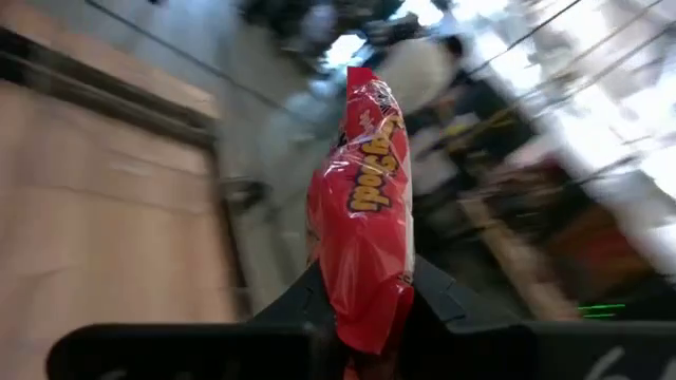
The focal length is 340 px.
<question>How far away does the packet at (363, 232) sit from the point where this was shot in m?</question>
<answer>From where the picture was taken, the packet at (363, 232) is about 0.074 m away.</answer>
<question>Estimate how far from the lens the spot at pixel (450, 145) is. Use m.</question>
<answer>From the lens, the spot at pixel (450, 145) is about 3.138 m away.</answer>
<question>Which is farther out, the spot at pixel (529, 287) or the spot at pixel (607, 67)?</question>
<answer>Between the spot at pixel (529, 287) and the spot at pixel (607, 67), the more distant from the lens is the spot at pixel (607, 67).</answer>
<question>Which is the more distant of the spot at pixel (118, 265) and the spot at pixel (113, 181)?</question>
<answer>Looking at the spot at pixel (118, 265) and the spot at pixel (113, 181), the one further back is the spot at pixel (113, 181).</answer>
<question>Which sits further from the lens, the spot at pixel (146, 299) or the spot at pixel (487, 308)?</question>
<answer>As for the spot at pixel (487, 308) and the spot at pixel (146, 299), the farther away is the spot at pixel (146, 299).</answer>
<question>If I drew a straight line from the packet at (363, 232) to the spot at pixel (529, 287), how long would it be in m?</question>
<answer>The actual distance between the packet at (363, 232) and the spot at pixel (529, 287) is close to 2.795 m.</answer>
